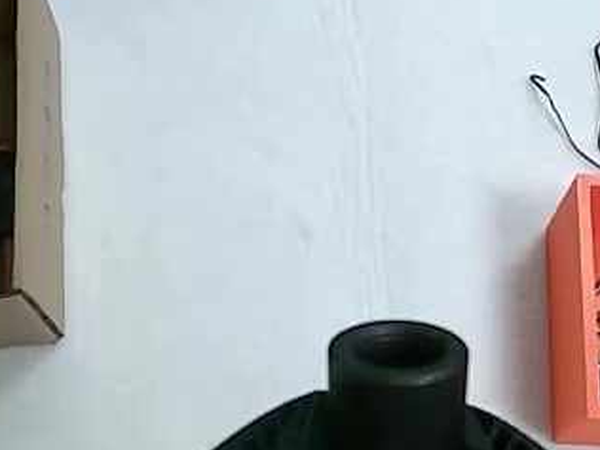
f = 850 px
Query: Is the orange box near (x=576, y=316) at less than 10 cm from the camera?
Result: no
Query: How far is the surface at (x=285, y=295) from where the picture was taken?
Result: about 37.5 cm
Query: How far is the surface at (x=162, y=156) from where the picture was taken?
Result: about 40.6 cm
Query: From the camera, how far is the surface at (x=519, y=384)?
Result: about 35.3 cm
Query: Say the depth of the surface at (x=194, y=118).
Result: about 41.4 cm
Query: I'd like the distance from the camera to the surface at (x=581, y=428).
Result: about 31.5 cm
